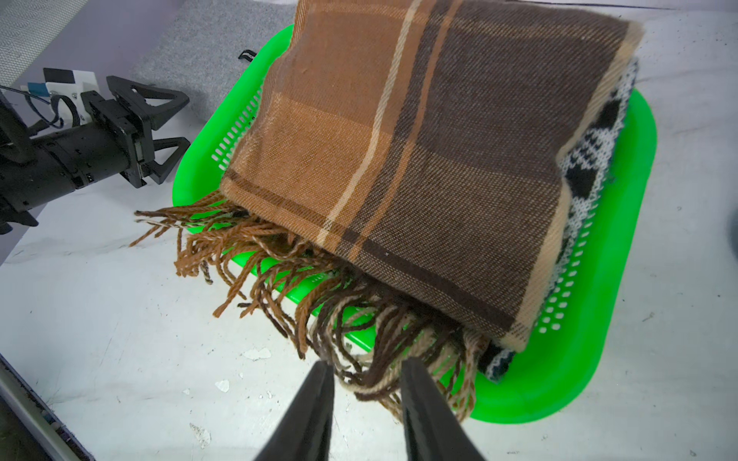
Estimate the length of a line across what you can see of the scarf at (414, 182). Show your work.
Actual size ~ 26.0 cm
Opposite edges: (254, 123), (562, 237)
Size in the image = sqrt((562 - 254)**2 + (237 - 123)**2) = 328 px
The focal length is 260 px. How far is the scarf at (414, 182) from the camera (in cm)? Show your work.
Distance from the camera = focal length * actual size / size in the image = 260 * 26.0 / 328 = 20.6 cm
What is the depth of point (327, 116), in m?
0.231
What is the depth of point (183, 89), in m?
0.410
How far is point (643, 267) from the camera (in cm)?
23.9
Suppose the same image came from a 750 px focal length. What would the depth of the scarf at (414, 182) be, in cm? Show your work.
Distance from the camera = focal length * actual size / size in the image = 750 * 26.0 / 328 = 59.5 cm
